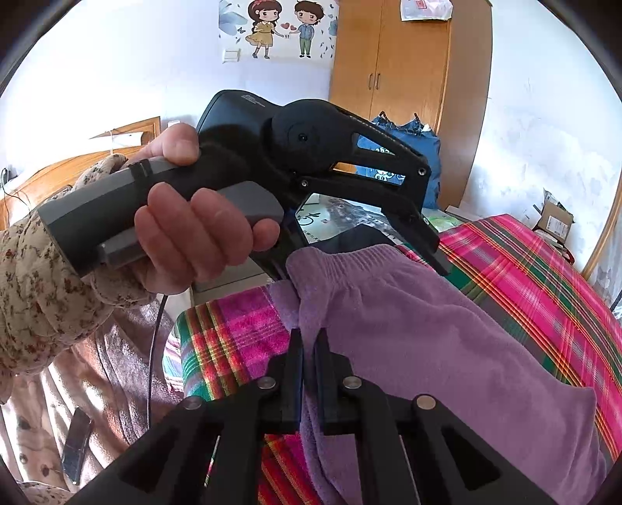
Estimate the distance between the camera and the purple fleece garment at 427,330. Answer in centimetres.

about 15.4 centimetres

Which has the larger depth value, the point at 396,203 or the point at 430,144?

the point at 430,144

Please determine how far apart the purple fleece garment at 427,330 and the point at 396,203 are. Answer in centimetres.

about 9.3 centimetres

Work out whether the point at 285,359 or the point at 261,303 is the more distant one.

the point at 261,303

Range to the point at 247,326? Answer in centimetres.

about 17.5 centimetres

